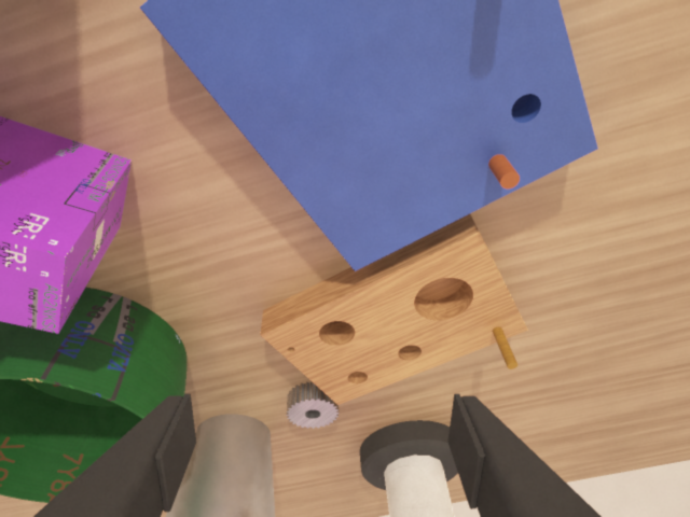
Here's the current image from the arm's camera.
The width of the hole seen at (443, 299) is 3 cm.
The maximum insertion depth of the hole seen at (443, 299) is 2 cm.
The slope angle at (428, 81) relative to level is 0 degrees.
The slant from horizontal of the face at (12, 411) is 83 degrees.
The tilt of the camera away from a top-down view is 39 degrees.
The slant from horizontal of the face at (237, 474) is 83 degrees.
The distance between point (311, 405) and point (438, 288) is 13 cm.
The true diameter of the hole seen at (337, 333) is 2 cm.
